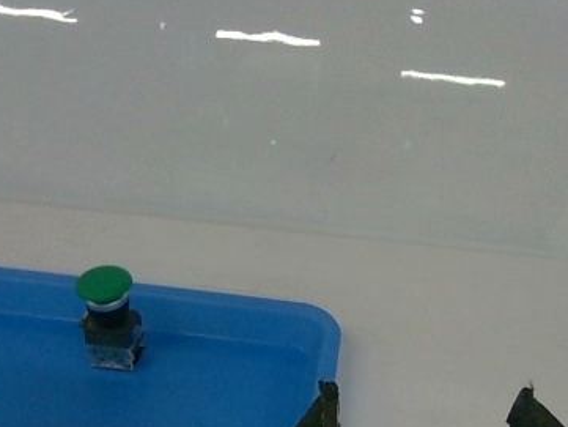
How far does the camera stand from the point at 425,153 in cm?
64.3

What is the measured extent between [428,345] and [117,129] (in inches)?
15.06

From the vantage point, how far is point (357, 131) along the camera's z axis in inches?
25.38

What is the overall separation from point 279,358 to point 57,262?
0.783 ft

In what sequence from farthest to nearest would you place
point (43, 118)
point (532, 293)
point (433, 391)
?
point (43, 118) > point (532, 293) > point (433, 391)

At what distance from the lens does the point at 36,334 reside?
519 millimetres

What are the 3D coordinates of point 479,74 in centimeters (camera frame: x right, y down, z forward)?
(19.2, -13.6, 61.9)

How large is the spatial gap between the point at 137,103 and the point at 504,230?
398mm

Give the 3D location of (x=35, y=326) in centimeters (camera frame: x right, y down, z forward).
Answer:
(-19.6, 9.2, 52.6)

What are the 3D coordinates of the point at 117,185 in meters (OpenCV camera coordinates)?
(-0.171, -0.027, 0.695)

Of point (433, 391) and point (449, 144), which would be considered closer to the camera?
point (433, 391)

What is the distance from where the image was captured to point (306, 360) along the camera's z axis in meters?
0.493

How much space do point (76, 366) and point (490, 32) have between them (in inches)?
18.61

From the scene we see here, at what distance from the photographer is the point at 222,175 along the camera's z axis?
676 mm

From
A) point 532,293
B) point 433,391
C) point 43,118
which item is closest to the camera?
point 433,391

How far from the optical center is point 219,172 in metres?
0.675

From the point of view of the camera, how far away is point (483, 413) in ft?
1.488

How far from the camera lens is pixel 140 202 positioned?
0.696 m

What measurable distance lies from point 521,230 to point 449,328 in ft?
0.587

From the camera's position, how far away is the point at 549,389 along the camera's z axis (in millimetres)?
476

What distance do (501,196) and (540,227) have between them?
57 millimetres

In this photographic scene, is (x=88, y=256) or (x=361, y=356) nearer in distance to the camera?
(x=361, y=356)
